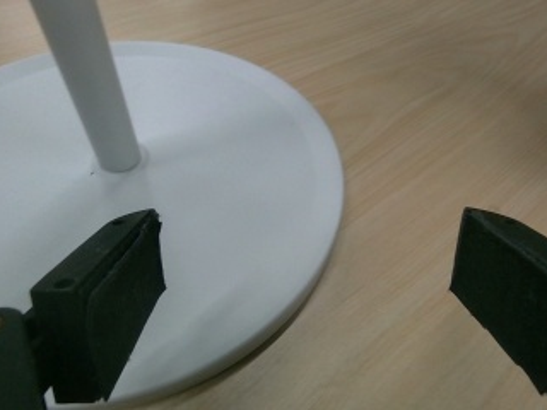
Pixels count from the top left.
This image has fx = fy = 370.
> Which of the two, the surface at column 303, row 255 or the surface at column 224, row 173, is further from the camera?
The surface at column 224, row 173.
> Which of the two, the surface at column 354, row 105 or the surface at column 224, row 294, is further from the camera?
The surface at column 354, row 105.
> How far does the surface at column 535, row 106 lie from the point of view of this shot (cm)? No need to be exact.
25 centimeters.
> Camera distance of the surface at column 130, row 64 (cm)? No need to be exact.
22 centimeters.
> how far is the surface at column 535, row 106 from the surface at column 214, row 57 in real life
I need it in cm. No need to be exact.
22 centimeters.
